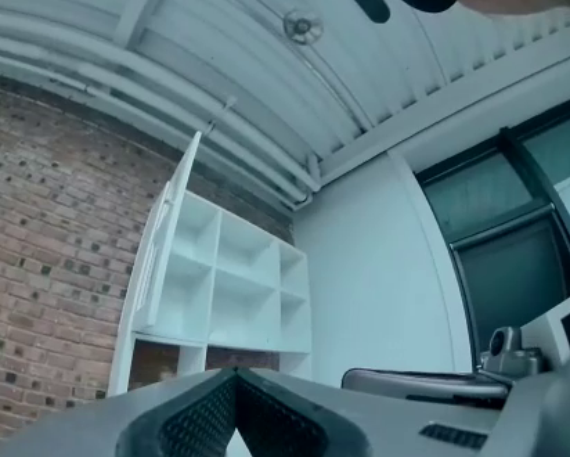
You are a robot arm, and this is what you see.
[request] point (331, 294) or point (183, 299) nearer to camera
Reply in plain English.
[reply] Between point (331, 294) and point (183, 299), the lens is nearest to point (183, 299).
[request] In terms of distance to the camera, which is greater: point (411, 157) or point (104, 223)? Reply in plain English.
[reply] In this photo, of point (411, 157) and point (104, 223), the more distant one is point (411, 157).
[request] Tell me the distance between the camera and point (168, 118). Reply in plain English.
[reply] The range from the camera to point (168, 118) is 117.0 cm.
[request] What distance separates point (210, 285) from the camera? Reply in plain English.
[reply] The distance between the lens and point (210, 285) is 75.1 cm.
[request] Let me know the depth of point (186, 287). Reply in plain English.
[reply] The distance from the camera to point (186, 287) comes out to 88.9 cm.
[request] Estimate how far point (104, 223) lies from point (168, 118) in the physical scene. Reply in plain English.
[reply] Between point (168, 118) and point (104, 223), the distance is 81.3 cm.
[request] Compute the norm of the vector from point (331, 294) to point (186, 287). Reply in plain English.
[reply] The distance from point (331, 294) to point (186, 287) is 106.2 cm.
